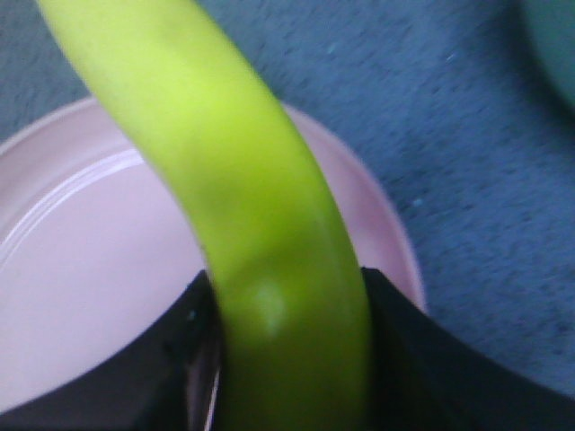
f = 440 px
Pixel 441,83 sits 8.6 inches from the camera.
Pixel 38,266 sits 7.3 inches from the camera.
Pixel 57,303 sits 7.2 inches from the camera.
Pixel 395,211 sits 7.7 inches from the camera.
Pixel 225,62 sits 3.6 inches from the camera.
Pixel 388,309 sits 3.5 inches from the camera.
